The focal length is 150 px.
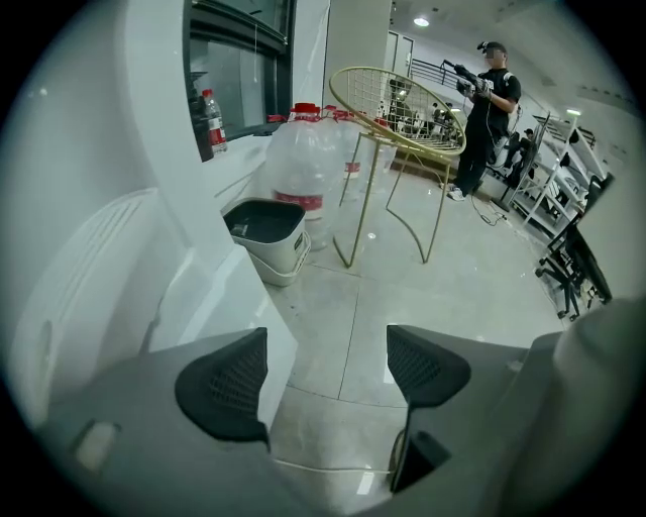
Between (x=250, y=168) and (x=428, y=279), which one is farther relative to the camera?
(x=428, y=279)

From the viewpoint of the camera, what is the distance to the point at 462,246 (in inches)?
28.94

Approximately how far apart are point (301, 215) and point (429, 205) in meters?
1.092

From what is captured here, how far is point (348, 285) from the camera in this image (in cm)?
54.2

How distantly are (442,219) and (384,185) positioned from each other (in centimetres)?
49.9

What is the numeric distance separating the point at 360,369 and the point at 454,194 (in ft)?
6.087

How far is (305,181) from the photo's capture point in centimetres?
42.8

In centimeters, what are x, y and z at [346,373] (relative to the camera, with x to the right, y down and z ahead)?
(5.8, 31.4, 35.5)

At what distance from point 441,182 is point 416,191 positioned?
0.738 m

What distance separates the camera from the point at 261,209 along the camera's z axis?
49.3cm

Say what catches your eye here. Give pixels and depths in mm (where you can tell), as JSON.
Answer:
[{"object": "gold wire chair", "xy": [404, 130]}, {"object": "black-and-white bucket", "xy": [267, 236], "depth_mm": 467}, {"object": "person", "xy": [489, 111]}, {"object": "thin cable", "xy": [323, 471]}, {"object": "flat white panel", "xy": [227, 289]}]

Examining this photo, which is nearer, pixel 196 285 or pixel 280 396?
pixel 196 285

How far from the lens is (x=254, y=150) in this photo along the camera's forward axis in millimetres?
474

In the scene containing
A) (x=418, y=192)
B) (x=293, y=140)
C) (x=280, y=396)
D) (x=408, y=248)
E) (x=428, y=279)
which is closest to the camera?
(x=280, y=396)

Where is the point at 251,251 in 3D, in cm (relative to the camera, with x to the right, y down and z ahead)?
(-19.4, -1.5, 38.0)

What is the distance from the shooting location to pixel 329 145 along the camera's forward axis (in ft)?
1.238

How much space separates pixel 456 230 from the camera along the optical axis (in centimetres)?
84.1

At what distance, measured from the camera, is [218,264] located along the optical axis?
0.081 m
